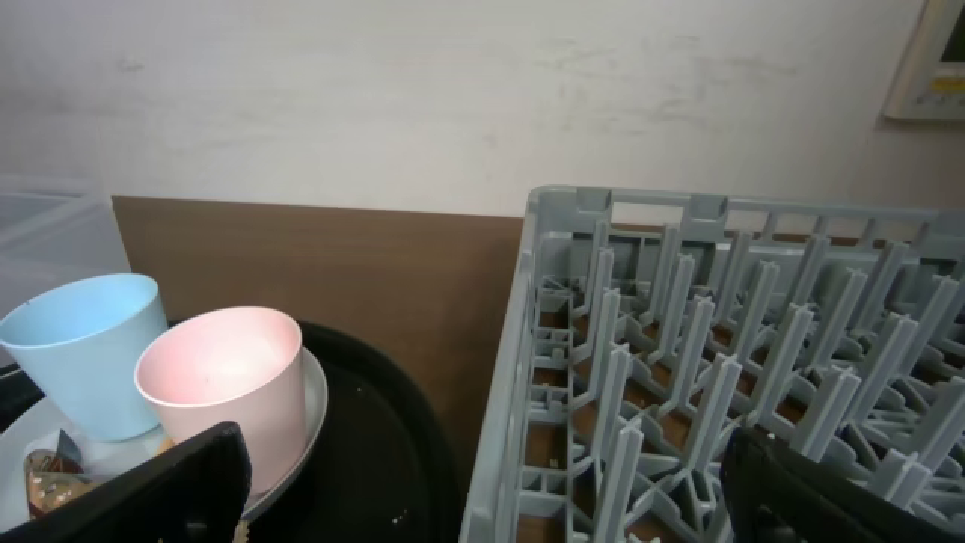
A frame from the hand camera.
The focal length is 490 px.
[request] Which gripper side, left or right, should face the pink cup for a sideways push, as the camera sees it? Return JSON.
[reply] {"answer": "left"}
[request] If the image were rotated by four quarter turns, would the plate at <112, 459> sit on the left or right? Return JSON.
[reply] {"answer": "left"}
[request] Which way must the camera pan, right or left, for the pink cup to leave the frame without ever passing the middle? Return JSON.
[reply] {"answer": "right"}
